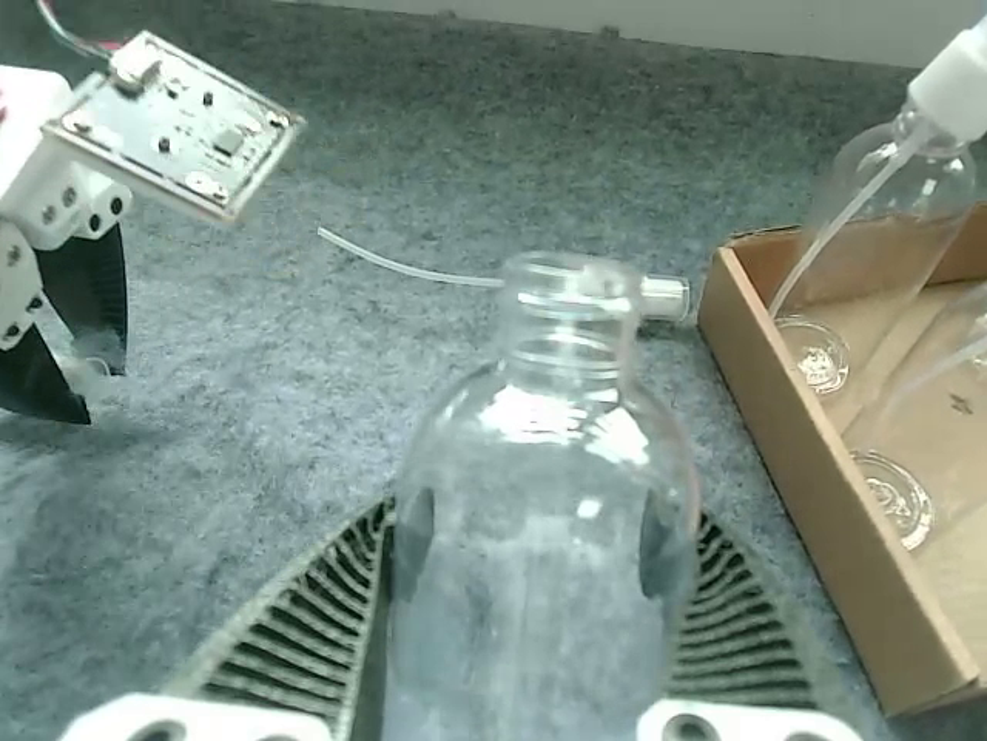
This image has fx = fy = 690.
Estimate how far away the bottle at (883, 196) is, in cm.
19.2
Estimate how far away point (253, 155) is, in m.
0.168
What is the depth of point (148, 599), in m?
0.211
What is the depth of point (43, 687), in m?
0.195
